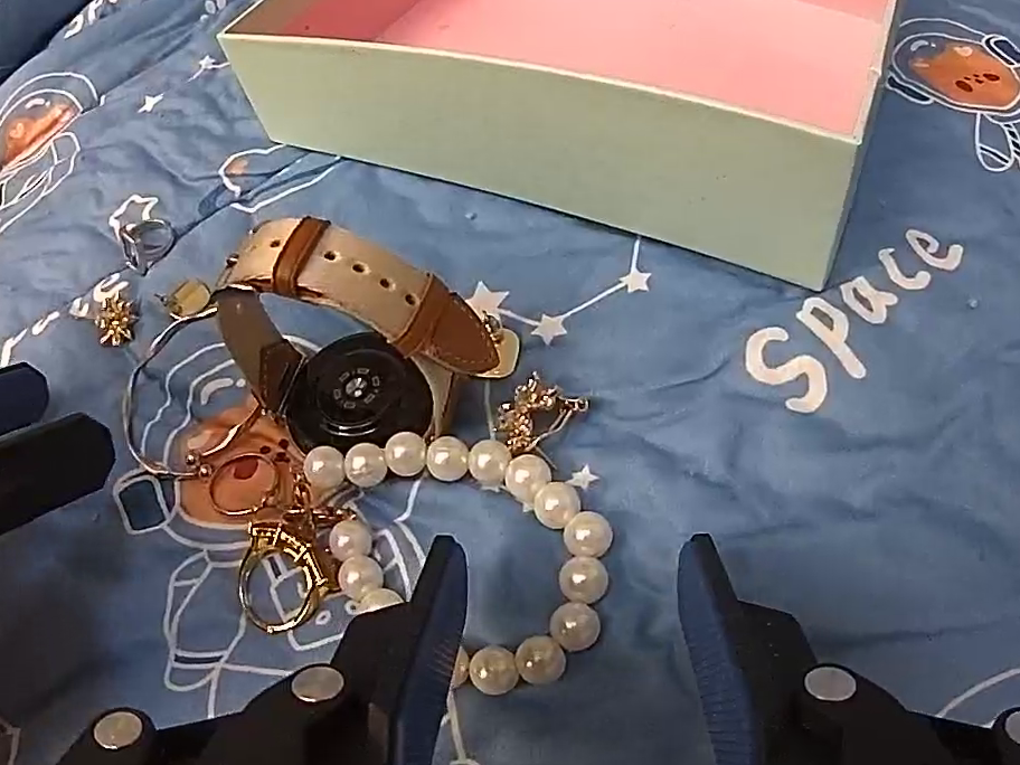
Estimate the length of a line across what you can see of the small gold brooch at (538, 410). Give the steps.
True span ≈ 1.8 cm
Endpoints: (504, 443), (561, 390)
Span in pixels = sqrt((561 - 504)^2 + (443 - 390)^2) = 78 px
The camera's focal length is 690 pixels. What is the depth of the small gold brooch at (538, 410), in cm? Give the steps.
Depth = focal length * true span / span in pixels = 690 * 1.8 / 78 = 15.9 cm
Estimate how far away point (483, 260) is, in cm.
18.3
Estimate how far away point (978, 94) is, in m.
0.201
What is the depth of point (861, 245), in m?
0.171
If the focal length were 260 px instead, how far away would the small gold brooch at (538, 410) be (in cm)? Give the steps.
Depth = focal length * true span / span in pixels = 260 * 1.8 / 78 = 6.0 cm
